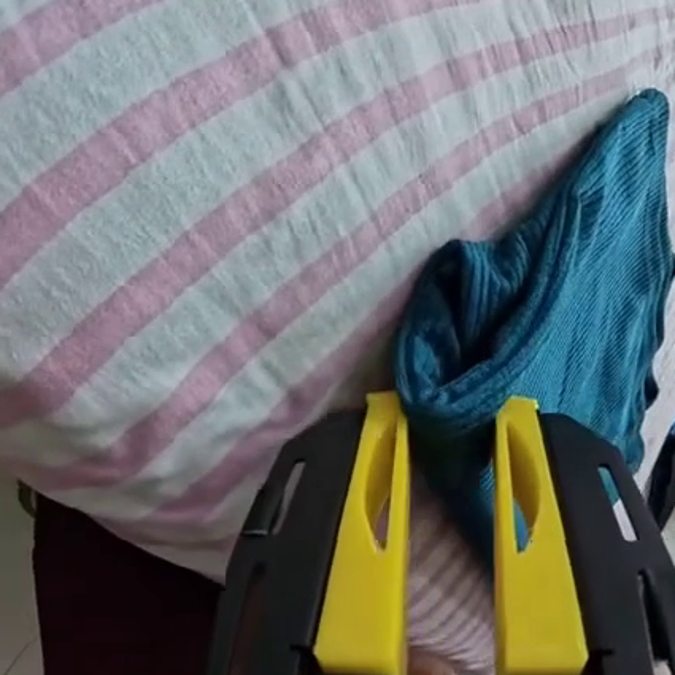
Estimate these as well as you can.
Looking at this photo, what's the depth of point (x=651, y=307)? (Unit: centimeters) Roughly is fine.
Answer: approx. 38 cm
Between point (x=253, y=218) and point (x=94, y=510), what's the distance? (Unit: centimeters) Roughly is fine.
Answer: approx. 12 cm
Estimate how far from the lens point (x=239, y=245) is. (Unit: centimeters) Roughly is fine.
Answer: approx. 15 cm
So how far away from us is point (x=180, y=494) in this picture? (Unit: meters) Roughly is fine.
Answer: approx. 0.17 m
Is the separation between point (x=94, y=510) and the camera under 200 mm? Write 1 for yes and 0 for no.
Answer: 1
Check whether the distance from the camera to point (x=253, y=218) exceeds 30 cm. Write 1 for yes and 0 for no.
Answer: 0
